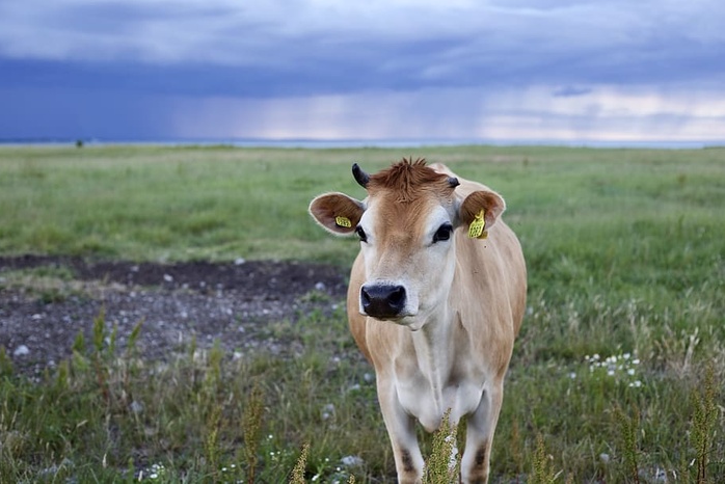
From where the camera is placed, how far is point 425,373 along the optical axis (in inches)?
167

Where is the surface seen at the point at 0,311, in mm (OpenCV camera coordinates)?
(-3997, 763, 8329)

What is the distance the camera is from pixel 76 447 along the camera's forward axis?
504 cm

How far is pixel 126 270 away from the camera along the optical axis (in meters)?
10.7

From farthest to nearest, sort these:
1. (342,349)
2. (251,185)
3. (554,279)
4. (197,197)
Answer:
(251,185)
(197,197)
(554,279)
(342,349)

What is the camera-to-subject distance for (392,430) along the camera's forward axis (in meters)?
4.46

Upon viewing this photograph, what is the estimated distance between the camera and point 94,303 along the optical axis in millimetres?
8797

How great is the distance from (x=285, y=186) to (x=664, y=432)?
1673 cm

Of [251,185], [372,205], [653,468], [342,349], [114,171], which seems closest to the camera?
[372,205]

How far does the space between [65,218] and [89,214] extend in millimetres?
604

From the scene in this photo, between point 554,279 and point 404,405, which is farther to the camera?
point 554,279

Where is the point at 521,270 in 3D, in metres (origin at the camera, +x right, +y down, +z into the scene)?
(1.28, 0.23, 6.07)

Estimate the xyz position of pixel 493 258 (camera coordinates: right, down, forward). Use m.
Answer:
(0.88, 0.11, 5.05)

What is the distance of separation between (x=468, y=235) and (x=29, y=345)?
16.5 ft

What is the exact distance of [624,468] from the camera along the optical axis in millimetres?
4720

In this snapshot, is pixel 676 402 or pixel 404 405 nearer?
pixel 404 405

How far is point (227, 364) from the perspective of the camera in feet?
22.4

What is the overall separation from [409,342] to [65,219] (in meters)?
11.4

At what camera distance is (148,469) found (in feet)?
16.3

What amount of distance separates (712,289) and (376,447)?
4.78m

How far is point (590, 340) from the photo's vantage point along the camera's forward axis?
6.89 m

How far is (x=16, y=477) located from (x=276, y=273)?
6.10 metres

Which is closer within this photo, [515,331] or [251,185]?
[515,331]
